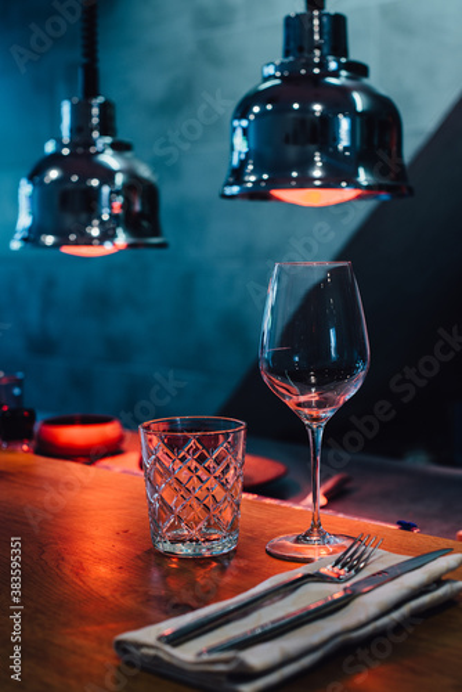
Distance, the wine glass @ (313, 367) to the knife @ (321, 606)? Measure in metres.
About 0.228 metres.
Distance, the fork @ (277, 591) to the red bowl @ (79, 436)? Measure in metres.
About 0.943 metres.
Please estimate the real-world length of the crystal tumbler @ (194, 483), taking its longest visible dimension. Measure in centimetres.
About 11.2 centimetres.
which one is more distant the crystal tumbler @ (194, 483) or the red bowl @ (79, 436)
The red bowl.
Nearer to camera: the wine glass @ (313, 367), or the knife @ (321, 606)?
The knife.
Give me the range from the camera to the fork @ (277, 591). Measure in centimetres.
About 97.6 centimetres.
